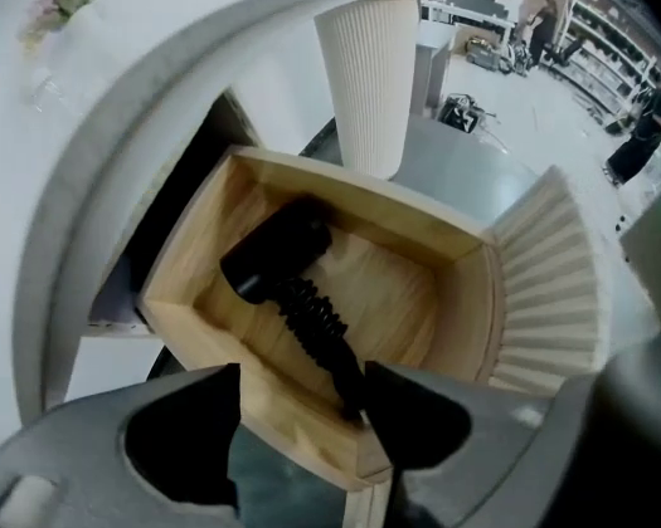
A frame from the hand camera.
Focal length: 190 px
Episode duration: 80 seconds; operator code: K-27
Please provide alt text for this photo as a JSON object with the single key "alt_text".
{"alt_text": "A wrist-camera view of a grey and black gripper above an open wooden drawer holding a black object with a coiled section."}

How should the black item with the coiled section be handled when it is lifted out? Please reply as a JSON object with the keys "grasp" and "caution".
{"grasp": "Hold it firmly by a solid part rather than by the coiled section.", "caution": "Lift it slowly so that the coil does not catch on the surrounding sides."}

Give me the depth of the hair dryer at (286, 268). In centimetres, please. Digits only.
19.4

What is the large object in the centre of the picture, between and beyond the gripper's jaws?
It is an open drawer made of light-coloured wood.

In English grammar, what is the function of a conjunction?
A conjunction joins words, phrases or clauses together.

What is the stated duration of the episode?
80 seconds

